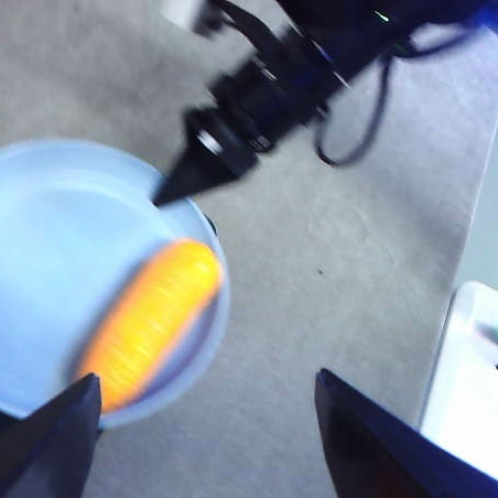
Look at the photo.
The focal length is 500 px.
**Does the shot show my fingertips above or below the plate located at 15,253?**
Below

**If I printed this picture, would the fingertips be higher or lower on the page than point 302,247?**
Lower

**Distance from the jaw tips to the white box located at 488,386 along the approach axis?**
11.4 inches

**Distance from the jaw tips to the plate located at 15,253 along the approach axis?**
9.9 inches

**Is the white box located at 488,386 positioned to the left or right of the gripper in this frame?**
Right

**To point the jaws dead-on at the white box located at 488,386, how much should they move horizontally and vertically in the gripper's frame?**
10.0 inches right / 7.7 inches down

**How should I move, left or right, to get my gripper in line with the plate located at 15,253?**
Left

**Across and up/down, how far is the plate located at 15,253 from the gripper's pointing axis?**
5.8 inches left / 2.1 inches down

